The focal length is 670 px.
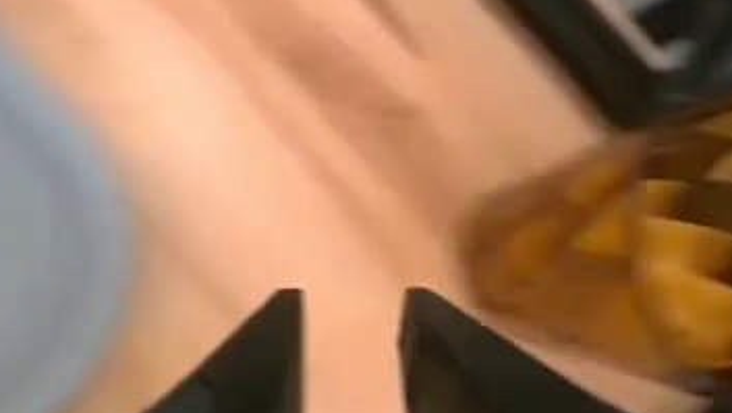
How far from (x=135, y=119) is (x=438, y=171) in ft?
0.395

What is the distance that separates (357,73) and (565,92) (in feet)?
0.309

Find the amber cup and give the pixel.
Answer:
[697,262]

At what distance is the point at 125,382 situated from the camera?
225mm

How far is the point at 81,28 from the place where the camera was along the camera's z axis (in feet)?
0.780

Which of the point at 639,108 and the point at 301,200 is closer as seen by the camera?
the point at 301,200

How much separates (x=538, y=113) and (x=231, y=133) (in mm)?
132

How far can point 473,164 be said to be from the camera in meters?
0.284

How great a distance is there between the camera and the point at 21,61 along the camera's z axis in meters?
0.228

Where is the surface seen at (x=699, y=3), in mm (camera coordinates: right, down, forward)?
(144, -89, 312)

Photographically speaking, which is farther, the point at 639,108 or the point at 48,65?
the point at 639,108

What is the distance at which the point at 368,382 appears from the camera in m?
0.255

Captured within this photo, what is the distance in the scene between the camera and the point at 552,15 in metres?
0.301

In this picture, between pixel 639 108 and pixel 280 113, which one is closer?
pixel 280 113

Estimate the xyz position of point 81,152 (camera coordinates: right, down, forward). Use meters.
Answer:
(-0.101, -0.019, 0.230)

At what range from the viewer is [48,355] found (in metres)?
0.218

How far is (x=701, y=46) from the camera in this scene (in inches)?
11.96

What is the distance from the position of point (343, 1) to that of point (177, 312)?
0.140 m
